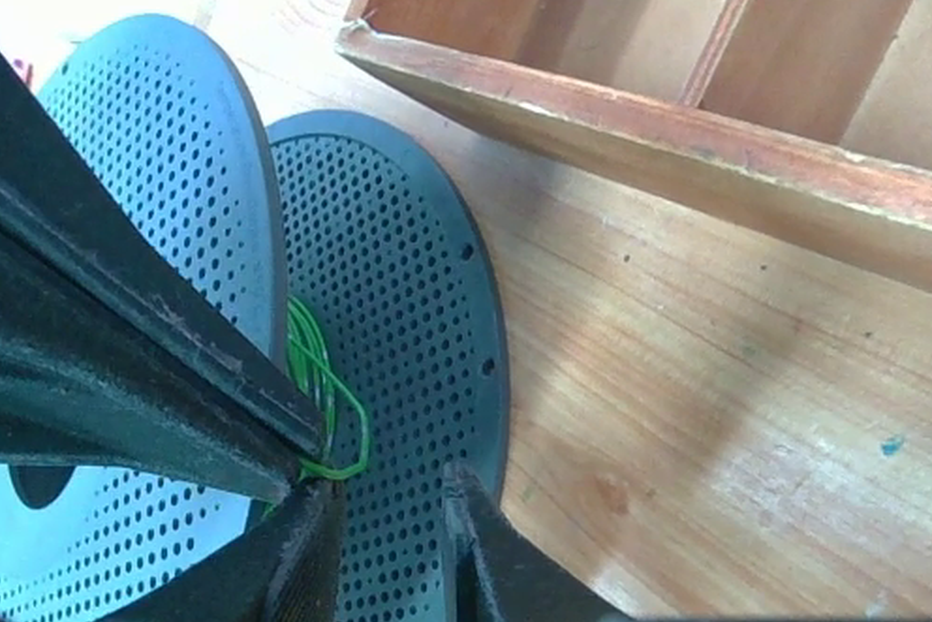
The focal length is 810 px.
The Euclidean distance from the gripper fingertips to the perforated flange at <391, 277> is 8.1 cm.
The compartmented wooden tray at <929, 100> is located 11.1 cm from the end effector's fingertips.
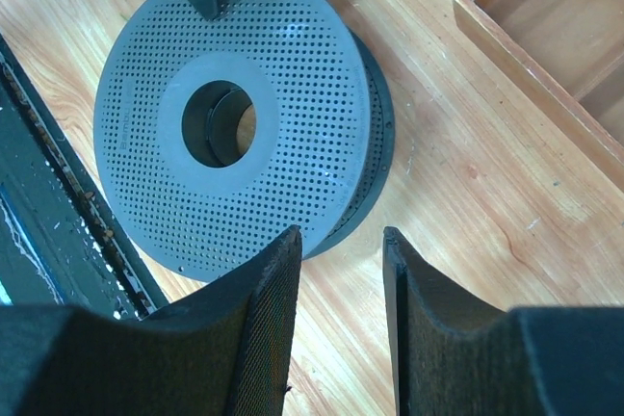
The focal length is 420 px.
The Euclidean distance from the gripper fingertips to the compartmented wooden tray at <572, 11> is 21.6 cm.
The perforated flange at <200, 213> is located 14.7 cm from the end effector's fingertips.
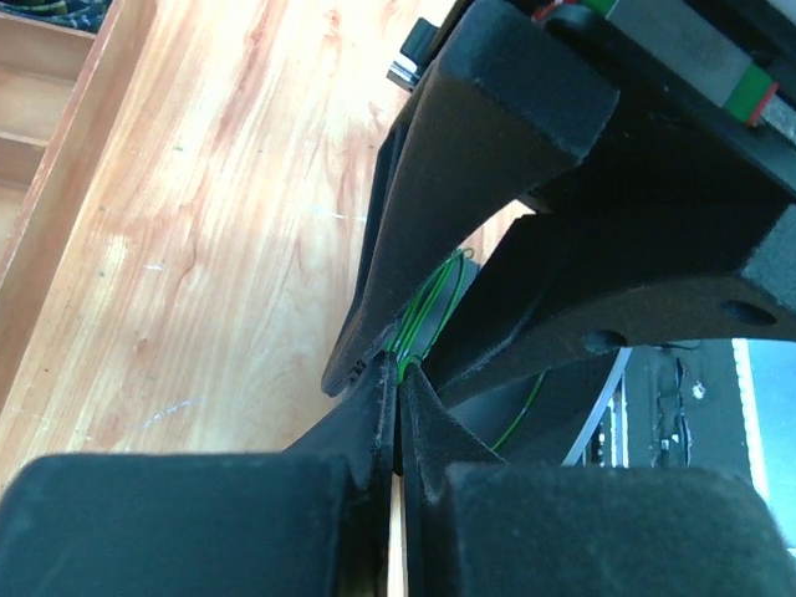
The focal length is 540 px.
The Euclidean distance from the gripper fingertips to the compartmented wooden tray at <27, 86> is 36.2 cm.
